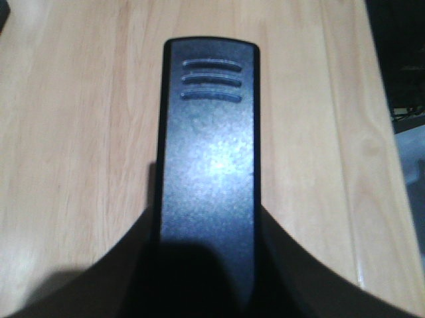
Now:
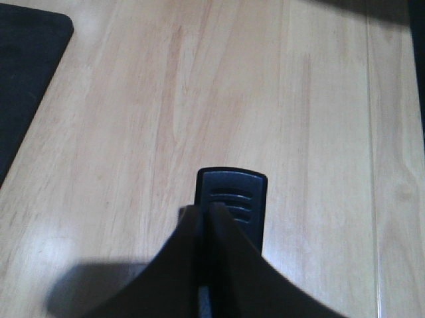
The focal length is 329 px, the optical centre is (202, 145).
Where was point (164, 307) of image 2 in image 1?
on the gripper
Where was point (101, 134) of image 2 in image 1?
[48, 115]
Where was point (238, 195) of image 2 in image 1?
moved
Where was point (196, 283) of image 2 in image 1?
on the gripper
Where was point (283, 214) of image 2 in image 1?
hidden
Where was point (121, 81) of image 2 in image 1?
[67, 58]
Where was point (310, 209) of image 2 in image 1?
[279, 172]
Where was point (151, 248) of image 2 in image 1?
[111, 228]
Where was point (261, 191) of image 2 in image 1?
moved
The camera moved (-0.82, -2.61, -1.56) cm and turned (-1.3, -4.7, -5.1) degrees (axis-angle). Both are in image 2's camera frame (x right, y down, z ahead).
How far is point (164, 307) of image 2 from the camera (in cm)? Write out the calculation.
In image 1: it moves with the camera, so can't triangulate
Depth by eye ≈ 6.1 cm
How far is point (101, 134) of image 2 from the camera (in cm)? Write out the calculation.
In image 1: (48, 115)
Lens distortion: small
With the camera's turn undone = (48, 115) rotated by (1.3, 4.7, 5.1) degrees = (83, 97)
Parallax in y = 97 - 134 = -37 px
Pixels from centre = 97 - 145 = -48 px
Depth = (focal length × move down - pixels from centre × move ahead) / parallax = (329 × (-2.61) - (-48) × (-1.56)) / (-37) = (-858.69 - 74.88) / (-37) = -933.57 / (-37) = 25.2 cm
